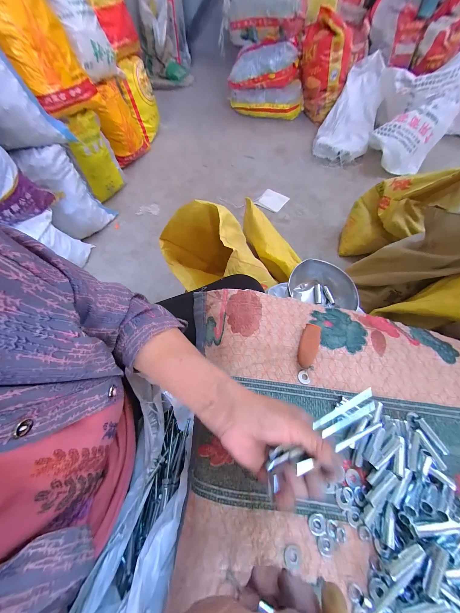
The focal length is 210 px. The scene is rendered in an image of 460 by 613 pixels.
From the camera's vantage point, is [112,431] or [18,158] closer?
[112,431]

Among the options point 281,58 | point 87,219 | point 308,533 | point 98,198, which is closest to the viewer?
point 308,533

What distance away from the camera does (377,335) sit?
335 millimetres

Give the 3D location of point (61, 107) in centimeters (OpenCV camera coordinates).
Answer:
(-61.7, -72.8, 75.5)

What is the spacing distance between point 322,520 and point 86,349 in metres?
0.315

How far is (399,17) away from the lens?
1.447m

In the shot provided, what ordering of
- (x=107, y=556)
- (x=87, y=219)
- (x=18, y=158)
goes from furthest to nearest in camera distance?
(x=87, y=219)
(x=18, y=158)
(x=107, y=556)

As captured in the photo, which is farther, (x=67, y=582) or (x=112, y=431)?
(x=112, y=431)

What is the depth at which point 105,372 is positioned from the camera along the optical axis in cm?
22.3

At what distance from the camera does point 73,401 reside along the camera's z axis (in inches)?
7.43

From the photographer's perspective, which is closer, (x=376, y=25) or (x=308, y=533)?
(x=308, y=533)

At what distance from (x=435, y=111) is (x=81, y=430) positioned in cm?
190.5

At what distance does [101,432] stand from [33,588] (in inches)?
3.94

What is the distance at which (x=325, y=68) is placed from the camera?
1.269 m

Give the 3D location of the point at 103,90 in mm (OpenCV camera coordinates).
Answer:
(-548, -933, 894)

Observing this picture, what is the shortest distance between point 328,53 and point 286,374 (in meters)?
1.899

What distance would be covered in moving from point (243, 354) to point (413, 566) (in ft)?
0.889

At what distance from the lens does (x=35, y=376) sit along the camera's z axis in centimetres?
14.9

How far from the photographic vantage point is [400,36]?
1401mm

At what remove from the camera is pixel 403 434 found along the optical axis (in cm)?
26.0

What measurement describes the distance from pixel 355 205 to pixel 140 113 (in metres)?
1.221

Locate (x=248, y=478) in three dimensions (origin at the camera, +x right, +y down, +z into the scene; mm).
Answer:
(22, 207, 249)

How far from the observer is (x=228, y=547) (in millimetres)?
222
